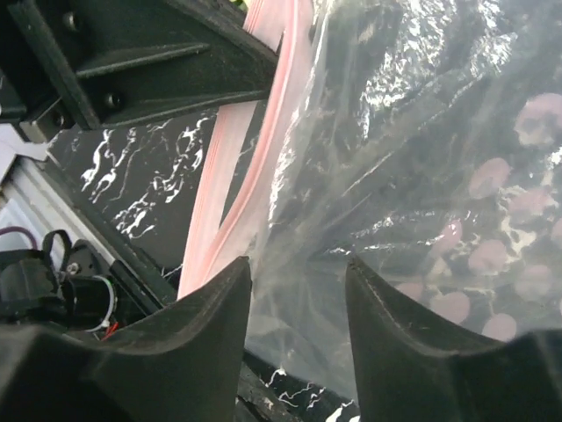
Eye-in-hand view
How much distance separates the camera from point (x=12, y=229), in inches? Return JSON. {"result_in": 21.5}
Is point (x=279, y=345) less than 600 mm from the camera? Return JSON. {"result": true}
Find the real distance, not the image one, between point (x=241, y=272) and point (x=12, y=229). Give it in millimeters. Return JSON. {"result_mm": 553}
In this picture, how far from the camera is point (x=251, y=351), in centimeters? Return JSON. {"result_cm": 37.9}
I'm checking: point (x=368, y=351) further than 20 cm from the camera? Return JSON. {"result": false}
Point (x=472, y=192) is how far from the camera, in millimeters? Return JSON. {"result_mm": 311}
